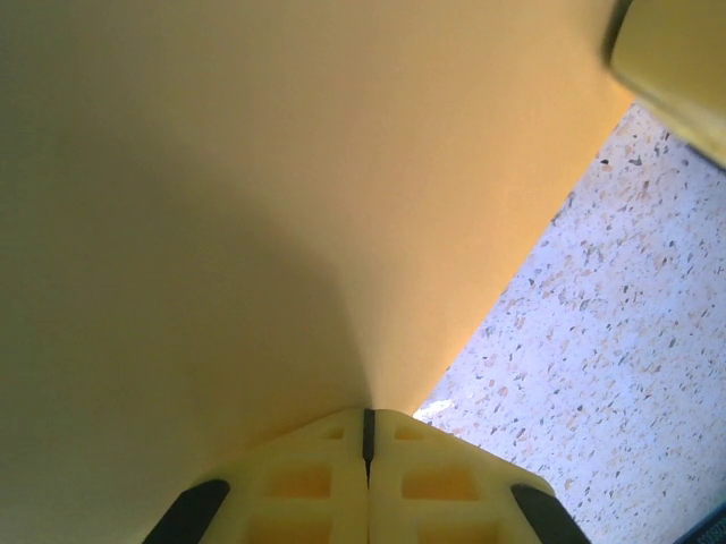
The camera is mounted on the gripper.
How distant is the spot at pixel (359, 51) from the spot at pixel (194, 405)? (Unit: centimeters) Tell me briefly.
About 6.3 centimetres.

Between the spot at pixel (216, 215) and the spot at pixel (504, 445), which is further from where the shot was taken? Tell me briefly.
The spot at pixel (504, 445) is further.

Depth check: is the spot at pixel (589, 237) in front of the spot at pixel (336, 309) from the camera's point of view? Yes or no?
No

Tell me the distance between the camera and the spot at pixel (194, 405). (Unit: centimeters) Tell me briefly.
Around 7.4 centimetres.

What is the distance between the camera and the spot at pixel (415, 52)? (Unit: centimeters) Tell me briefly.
It's roughly 7.0 centimetres from the lens.

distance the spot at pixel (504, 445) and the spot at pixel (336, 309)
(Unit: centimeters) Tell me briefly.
Around 7.6 centimetres.

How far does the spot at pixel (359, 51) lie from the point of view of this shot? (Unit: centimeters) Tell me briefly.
Roughly 6.6 centimetres from the viewpoint.

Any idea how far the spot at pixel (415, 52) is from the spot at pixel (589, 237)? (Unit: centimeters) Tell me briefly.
Best guess: 6.7 centimetres.

